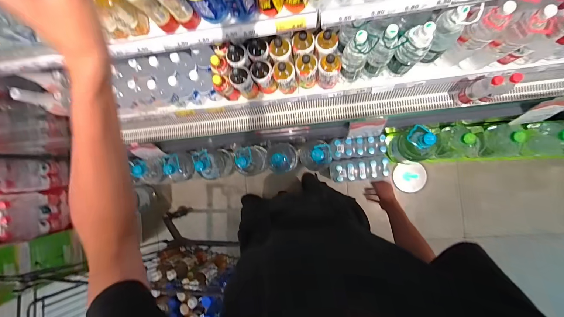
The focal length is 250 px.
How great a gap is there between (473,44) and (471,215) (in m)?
1.00

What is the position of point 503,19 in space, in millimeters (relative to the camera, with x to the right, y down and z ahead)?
(648, -407, 724)

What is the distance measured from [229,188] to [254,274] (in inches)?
43.22

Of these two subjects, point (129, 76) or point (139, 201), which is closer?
point (129, 76)

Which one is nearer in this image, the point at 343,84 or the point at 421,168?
the point at 343,84

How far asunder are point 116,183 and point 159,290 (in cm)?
88.4

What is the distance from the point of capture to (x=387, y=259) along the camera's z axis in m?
0.48

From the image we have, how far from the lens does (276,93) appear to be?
1.10 m

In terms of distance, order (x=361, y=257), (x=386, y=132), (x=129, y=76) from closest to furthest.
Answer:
(x=361, y=257)
(x=129, y=76)
(x=386, y=132)

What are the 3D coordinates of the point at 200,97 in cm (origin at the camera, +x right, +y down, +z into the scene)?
(-37.0, -27.7, 112.1)

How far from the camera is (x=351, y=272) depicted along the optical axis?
1.671 ft

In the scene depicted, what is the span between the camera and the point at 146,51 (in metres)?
0.81

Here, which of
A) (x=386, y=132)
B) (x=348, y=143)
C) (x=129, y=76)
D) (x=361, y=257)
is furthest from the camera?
(x=386, y=132)

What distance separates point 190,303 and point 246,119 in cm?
80.9

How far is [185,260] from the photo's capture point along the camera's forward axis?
0.99 m

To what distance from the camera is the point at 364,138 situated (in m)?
1.26

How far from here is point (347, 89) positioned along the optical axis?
3.569 feet

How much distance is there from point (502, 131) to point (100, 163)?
1.53m

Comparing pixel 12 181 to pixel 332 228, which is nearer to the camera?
pixel 332 228

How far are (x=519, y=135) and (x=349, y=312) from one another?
1088 millimetres

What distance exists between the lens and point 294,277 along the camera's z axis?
20.97 inches

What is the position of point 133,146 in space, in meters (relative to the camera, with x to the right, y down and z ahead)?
(-0.715, -0.058, 1.188)

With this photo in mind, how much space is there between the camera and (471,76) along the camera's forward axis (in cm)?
101.8
